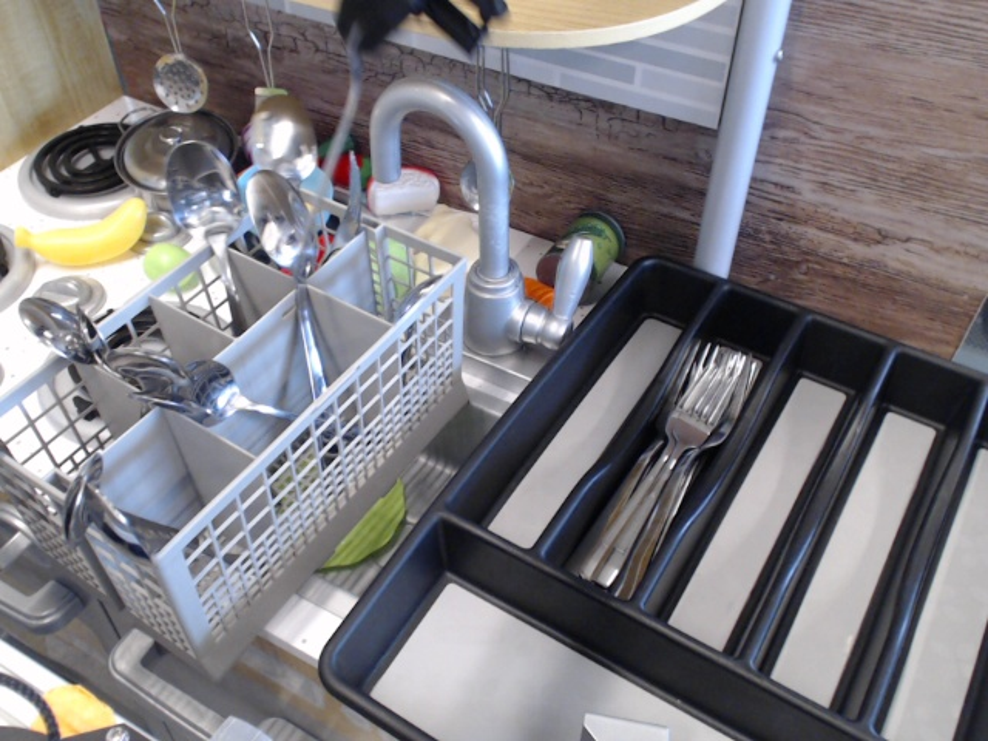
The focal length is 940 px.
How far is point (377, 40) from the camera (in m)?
0.440
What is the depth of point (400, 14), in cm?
42.1
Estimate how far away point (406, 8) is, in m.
0.417
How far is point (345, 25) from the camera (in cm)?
44.6
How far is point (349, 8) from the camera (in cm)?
43.4
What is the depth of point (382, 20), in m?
0.429
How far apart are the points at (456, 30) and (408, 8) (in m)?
0.023
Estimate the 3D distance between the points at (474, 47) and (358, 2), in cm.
6.0
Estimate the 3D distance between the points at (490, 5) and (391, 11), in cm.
4.7
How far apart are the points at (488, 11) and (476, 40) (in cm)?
1.9
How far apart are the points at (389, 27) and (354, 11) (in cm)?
2.5
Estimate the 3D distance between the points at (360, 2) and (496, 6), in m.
0.071
